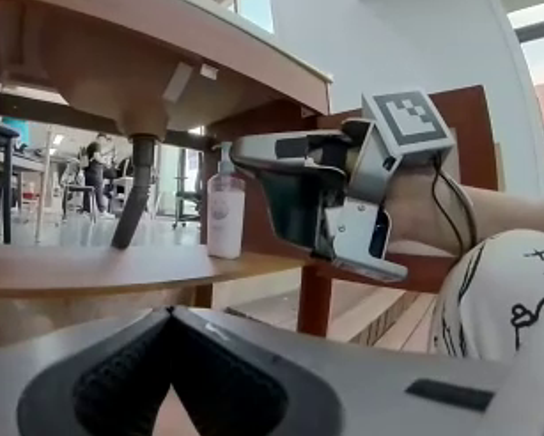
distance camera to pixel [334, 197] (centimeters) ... 25.4
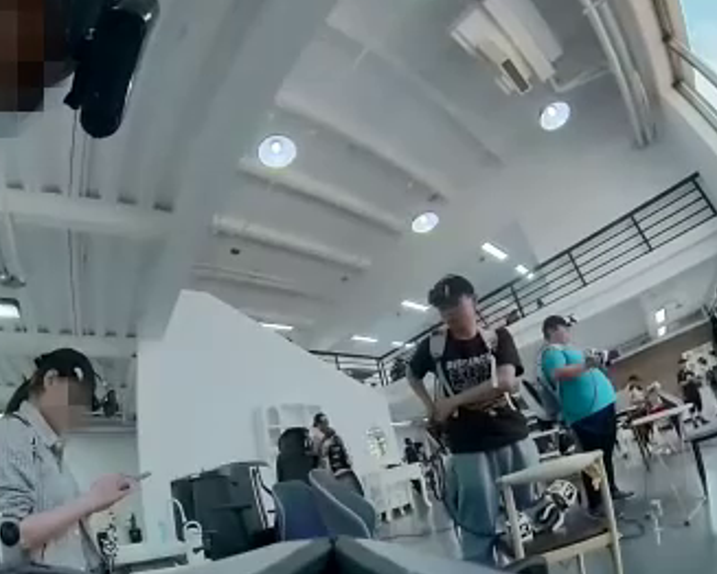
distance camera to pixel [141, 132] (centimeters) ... 157.0
